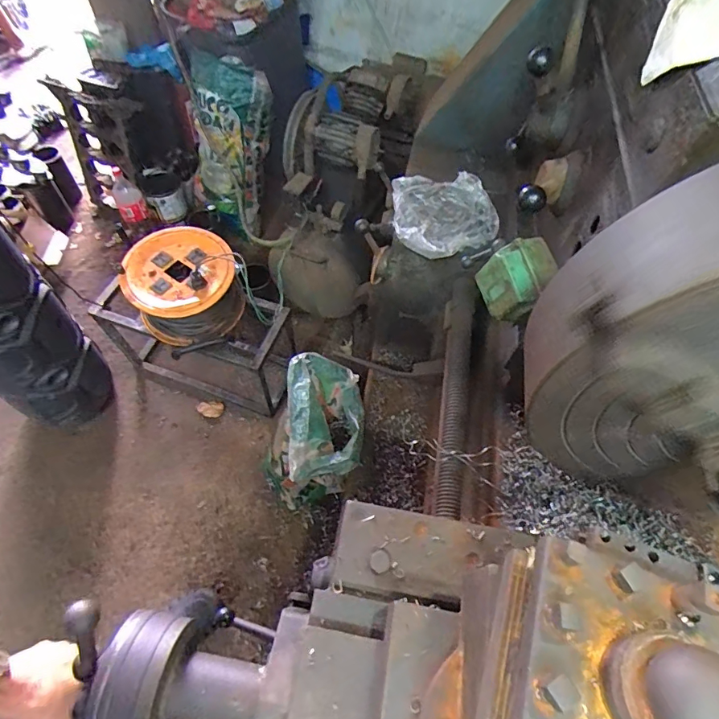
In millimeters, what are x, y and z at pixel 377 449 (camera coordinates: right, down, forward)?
(43, 215, 1092)

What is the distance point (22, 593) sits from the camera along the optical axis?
1.243 metres

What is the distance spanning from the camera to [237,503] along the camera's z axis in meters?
1.344

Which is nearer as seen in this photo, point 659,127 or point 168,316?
point 659,127

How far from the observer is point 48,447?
1383 millimetres

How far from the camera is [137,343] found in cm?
156.8

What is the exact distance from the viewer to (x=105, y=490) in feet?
4.420

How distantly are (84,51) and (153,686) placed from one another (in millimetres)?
1887

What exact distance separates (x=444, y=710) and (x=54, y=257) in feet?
6.002

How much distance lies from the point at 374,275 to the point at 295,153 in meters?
0.489

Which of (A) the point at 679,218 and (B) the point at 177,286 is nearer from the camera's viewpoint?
(A) the point at 679,218

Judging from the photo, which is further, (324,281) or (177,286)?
(324,281)

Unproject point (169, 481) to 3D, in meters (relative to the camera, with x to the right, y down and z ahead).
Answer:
(-0.572, 0.366, 1.368)

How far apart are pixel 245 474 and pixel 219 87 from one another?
4.093 ft

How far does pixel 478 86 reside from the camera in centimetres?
93.2

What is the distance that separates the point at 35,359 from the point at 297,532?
825 millimetres

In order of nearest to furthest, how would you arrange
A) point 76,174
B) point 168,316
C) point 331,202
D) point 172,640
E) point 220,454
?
1. point 172,640
2. point 168,316
3. point 331,202
4. point 220,454
5. point 76,174

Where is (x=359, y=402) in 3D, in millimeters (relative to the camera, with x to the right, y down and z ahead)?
(1, 101, 1072)

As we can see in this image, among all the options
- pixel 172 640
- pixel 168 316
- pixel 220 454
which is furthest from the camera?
pixel 220 454

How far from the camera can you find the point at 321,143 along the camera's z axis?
3.872 ft

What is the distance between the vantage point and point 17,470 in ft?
4.453

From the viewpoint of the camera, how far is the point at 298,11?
1661mm

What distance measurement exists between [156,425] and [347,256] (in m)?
0.806
